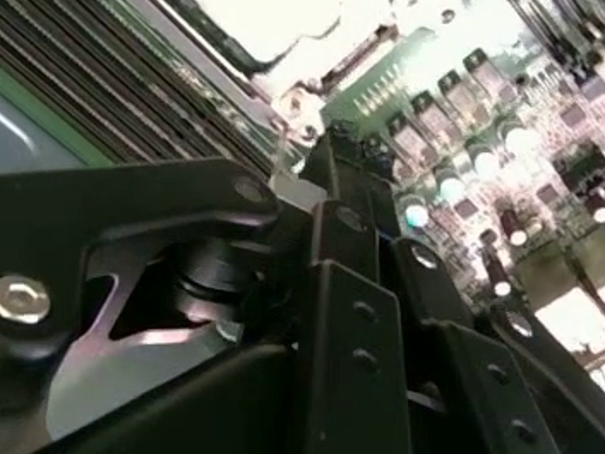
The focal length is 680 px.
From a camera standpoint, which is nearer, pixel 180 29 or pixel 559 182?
pixel 180 29

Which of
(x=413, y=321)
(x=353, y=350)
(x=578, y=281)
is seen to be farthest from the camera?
(x=578, y=281)

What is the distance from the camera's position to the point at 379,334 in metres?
0.089

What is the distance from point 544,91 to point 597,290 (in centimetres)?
6.7

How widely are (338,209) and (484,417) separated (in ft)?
0.162

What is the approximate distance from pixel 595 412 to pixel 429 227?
0.467ft

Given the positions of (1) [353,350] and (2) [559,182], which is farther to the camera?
(2) [559,182]

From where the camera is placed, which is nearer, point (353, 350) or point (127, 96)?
point (353, 350)

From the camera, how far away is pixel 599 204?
0.226m

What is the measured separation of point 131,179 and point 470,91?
0.449 ft

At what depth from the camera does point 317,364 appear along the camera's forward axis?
0.078m

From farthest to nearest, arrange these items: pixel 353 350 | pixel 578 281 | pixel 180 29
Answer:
1. pixel 578 281
2. pixel 180 29
3. pixel 353 350

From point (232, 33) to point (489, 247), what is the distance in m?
0.119

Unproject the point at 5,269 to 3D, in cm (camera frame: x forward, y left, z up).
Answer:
(7.4, 3.2, -0.5)

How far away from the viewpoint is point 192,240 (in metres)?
0.106

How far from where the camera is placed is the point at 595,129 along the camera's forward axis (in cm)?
22.1

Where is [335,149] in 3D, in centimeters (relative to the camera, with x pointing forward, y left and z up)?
(15.1, -0.7, 1.7)

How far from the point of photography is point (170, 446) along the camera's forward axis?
6.7cm

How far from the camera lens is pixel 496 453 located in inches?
3.05

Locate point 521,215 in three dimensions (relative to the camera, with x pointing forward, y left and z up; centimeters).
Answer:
(23.8, -7.7, 0.4)

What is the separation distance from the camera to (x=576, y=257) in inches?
9.35

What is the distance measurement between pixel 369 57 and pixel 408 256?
99mm

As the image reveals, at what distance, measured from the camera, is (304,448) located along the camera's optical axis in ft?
0.218
